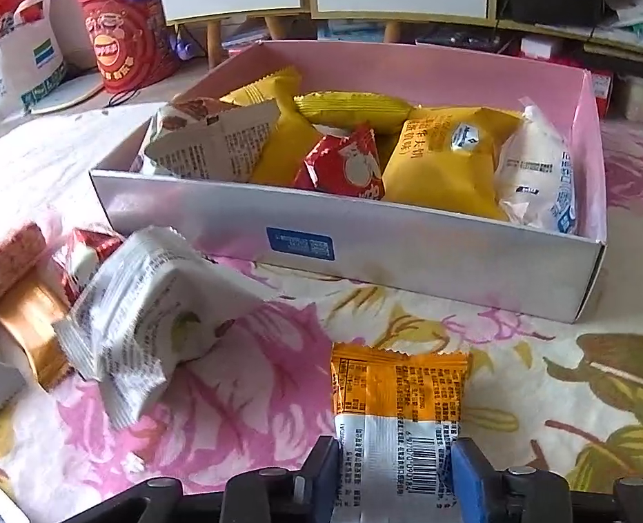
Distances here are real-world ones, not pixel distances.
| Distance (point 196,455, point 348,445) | 72 mm |
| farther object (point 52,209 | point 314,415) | point 52,209 |
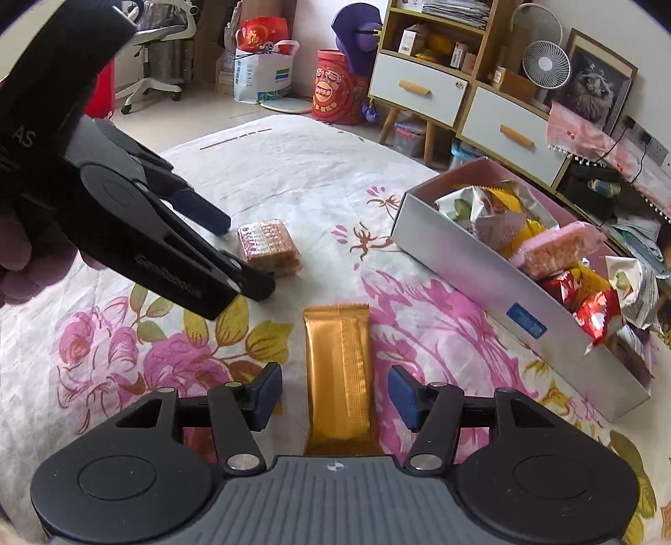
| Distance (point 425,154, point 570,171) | 564 mm |
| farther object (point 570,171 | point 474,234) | point 570,171 |
